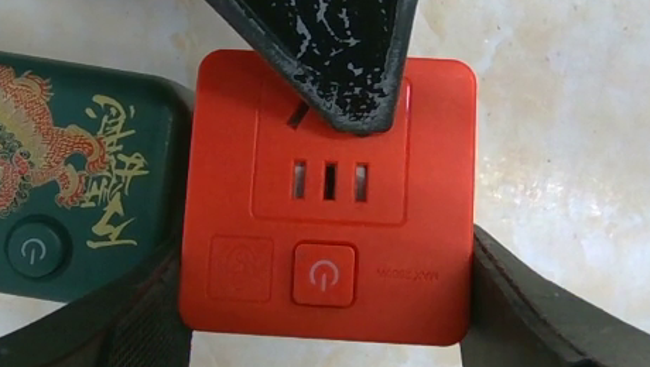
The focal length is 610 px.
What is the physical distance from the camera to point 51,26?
22.2 cm

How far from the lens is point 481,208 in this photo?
0.752ft

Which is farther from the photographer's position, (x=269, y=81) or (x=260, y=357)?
(x=260, y=357)

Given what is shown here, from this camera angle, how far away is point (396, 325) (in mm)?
123

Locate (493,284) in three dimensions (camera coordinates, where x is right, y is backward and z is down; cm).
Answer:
(3.1, -11.4, 1.9)

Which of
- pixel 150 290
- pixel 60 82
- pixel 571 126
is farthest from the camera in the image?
pixel 571 126

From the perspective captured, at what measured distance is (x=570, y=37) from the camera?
0.227 m

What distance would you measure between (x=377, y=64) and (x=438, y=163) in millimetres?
26

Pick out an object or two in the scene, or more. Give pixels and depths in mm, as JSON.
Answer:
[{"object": "red socket cube", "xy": [329, 196], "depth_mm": 124}, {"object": "dark green cube", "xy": [47, 178], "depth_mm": 144}]

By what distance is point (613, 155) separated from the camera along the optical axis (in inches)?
9.03

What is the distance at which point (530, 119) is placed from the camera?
0.748 feet

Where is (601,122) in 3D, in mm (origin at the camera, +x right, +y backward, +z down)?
(105, -229, -23)

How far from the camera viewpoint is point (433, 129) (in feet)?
0.410

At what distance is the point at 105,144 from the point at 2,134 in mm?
24

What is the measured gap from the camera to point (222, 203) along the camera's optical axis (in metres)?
0.124

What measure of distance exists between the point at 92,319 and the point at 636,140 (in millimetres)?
209

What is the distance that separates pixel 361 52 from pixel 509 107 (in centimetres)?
13.6

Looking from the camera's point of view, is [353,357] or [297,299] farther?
[353,357]
